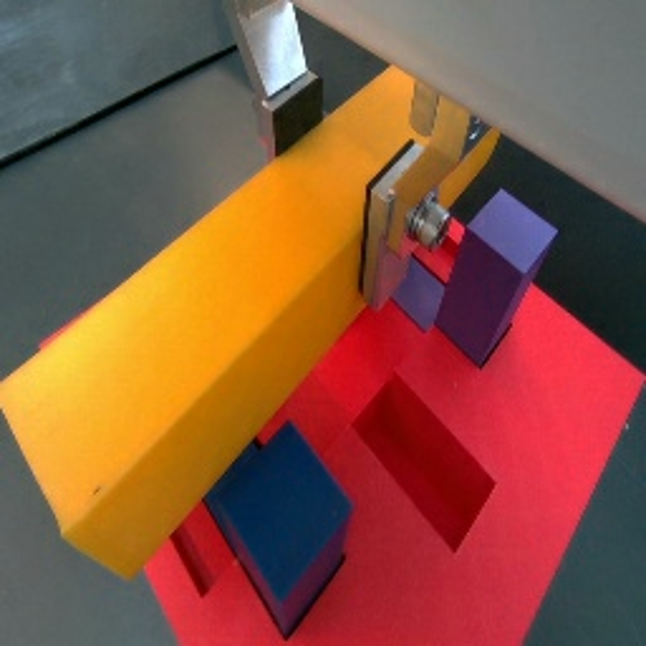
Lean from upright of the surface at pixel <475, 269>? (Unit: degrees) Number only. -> 3
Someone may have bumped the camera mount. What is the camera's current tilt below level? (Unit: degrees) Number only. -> 54
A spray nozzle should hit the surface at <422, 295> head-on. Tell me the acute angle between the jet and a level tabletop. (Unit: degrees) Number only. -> 88
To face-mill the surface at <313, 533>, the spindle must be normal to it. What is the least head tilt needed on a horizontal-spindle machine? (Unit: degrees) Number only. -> 89
